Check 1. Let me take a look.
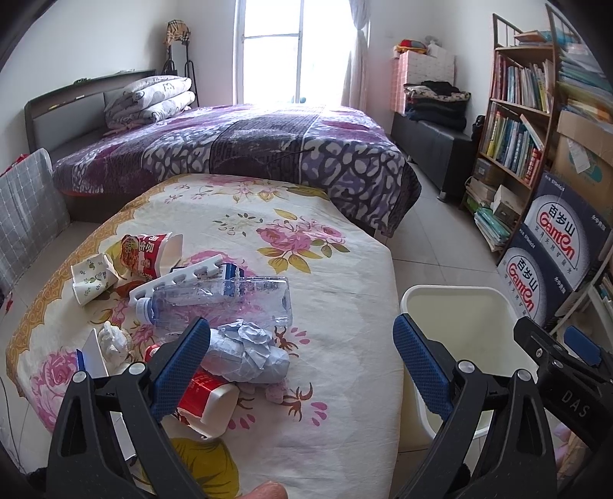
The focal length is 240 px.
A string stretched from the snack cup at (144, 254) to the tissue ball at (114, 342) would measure 15 centimeters.
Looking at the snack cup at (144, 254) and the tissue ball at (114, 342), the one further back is the snack cup.
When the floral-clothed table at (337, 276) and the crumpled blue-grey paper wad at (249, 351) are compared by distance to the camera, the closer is the crumpled blue-grey paper wad.
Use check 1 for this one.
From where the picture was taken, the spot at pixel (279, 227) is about 40 centimeters away.
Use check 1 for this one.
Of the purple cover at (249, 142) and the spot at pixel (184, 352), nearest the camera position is the spot at pixel (184, 352).
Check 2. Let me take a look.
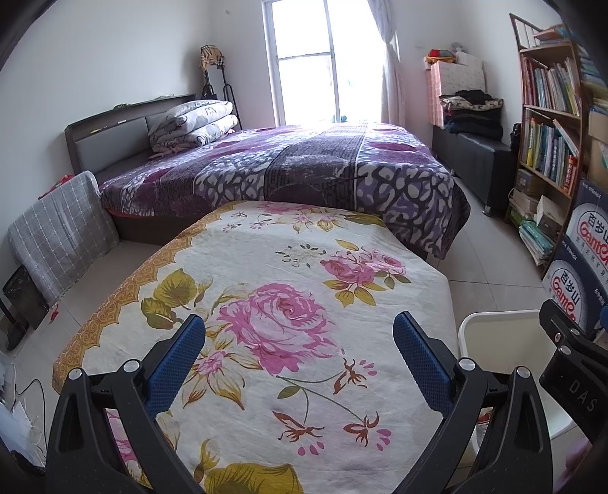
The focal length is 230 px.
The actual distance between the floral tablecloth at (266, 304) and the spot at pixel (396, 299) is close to 19 centimeters.
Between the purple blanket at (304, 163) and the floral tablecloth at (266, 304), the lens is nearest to the floral tablecloth.
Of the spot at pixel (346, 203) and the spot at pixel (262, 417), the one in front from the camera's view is the spot at pixel (262, 417).
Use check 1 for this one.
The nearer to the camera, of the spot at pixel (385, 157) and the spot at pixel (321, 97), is the spot at pixel (385, 157).
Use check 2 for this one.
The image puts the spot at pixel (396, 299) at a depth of 32 centimeters.
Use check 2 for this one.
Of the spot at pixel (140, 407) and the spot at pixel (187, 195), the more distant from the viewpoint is the spot at pixel (187, 195).
